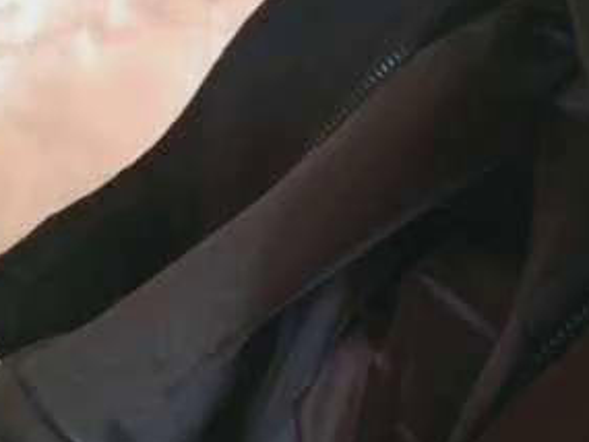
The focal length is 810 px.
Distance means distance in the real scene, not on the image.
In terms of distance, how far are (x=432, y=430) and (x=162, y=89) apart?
0.411m

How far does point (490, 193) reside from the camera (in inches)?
11.08

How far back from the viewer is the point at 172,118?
571 mm

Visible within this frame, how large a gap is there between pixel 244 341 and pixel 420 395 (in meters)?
0.057

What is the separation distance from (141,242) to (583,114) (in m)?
0.176

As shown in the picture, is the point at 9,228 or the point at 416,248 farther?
the point at 9,228

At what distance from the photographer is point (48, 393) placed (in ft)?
0.828

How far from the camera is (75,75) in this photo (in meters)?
0.663

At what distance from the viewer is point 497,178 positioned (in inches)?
11.12

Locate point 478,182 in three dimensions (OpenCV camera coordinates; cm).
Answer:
(6.4, -1.3, 28.1)

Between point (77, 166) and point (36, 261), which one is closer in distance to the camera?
point (36, 261)

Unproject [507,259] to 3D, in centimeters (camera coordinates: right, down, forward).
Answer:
(7.1, 1.2, 26.5)

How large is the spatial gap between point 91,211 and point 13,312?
1.92 inches

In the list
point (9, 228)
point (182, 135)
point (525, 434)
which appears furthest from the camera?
point (9, 228)

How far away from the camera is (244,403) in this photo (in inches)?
10.36

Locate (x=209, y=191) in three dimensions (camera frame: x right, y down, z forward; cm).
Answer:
(-3.2, -1.1, 33.6)

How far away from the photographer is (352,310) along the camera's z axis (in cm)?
27.0

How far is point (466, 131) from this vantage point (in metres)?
0.279

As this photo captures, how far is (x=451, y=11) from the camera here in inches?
11.71

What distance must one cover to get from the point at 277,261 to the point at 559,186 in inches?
3.75

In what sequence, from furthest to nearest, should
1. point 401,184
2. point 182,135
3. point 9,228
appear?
point 9,228, point 182,135, point 401,184

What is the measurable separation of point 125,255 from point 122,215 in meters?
0.016

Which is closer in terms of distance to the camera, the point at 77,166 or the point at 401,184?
the point at 401,184
